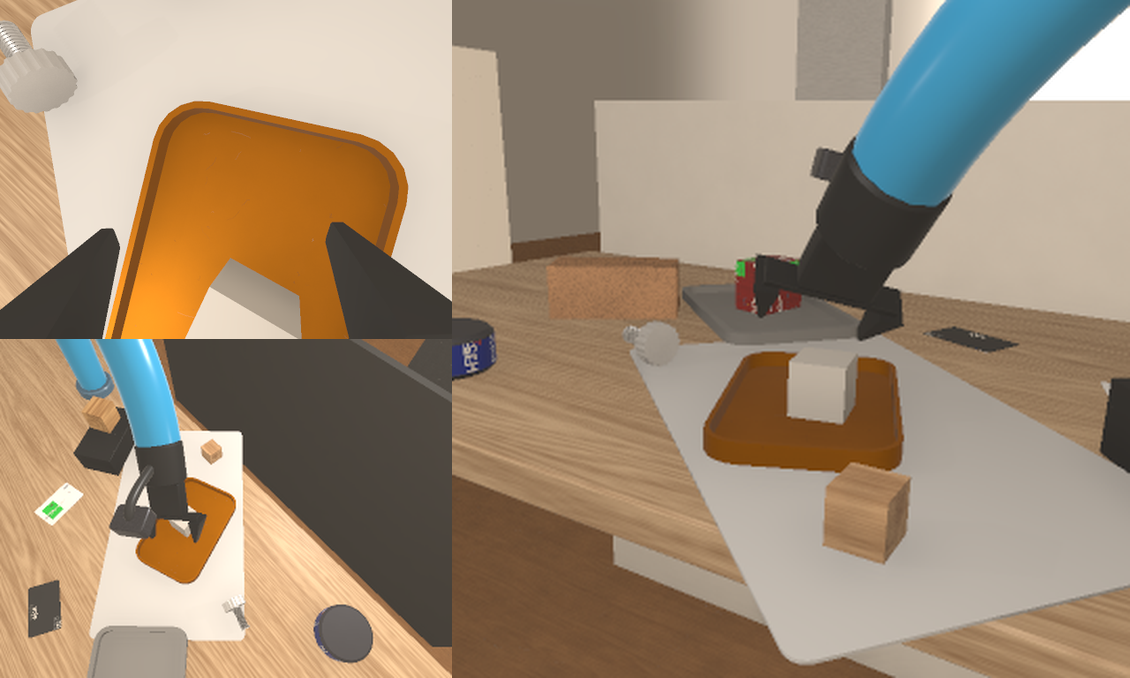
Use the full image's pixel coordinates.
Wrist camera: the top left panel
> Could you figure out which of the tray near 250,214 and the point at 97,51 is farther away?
the point at 97,51
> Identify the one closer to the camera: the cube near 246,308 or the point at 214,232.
the cube near 246,308
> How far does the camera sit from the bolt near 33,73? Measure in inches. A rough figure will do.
6 in
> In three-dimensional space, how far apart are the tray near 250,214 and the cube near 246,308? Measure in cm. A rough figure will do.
5 cm
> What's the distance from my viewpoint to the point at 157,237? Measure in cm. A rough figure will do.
17 cm
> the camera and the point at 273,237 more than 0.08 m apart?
yes
